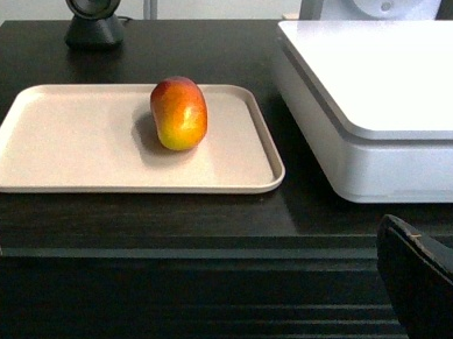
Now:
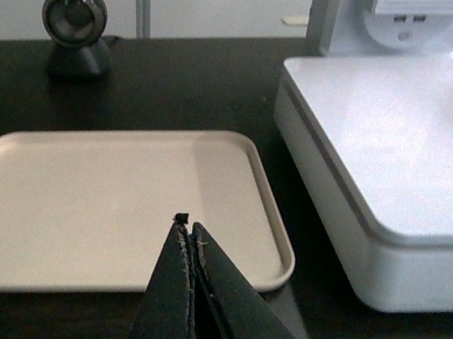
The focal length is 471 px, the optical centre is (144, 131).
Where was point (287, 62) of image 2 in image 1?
[281, 23]
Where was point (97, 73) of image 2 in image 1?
[112, 43]
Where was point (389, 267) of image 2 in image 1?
[361, 161]
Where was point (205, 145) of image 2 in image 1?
[209, 95]
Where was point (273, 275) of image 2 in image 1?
[265, 181]
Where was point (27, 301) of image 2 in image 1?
[58, 200]
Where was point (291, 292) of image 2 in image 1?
[282, 198]
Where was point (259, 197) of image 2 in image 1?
[256, 131]
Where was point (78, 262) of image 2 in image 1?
[100, 175]
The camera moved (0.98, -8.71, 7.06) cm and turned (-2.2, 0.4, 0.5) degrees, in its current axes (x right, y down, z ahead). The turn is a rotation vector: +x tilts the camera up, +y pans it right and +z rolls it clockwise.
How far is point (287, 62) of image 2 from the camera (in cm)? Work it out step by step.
Match in image 1: (281, 23)
Lens distortion: small
Without the rotation = (281, 23) rotated by (2.2, -0.4, -0.5) degrees = (278, 3)
Parallax in y = 3 − 62 = -59 px
Pixels from centre = 3 − 131 = -128 px
Depth = (focal length × move down − pixels from centre × move ahead) / parallax = (471 × (-8.71) − (-128) × 7.06) / (-59) = (-4102.41 − (-903.68)) / (-59) = -3198.73 / (-59) = 54.2 cm
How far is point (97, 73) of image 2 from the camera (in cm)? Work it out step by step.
Match in image 1: (112, 43)
Lens distortion: small
Without the rotation = (112, 43) rotated by (2.2, -0.4, -0.5) degrees = (108, 24)
Parallax in y = 24 − 73 = -49 px
Pixels from centre = 24 − 131 = -107 px
Depth = (focal length × move down − pixels from centre × move ahead) / parallax = (471 × (-8.71) − (-107) × 7.06) / (-49) = (-4102.41 − (-755.42)) / (-49) = -3346.99 / (-49) = 68.3 cm
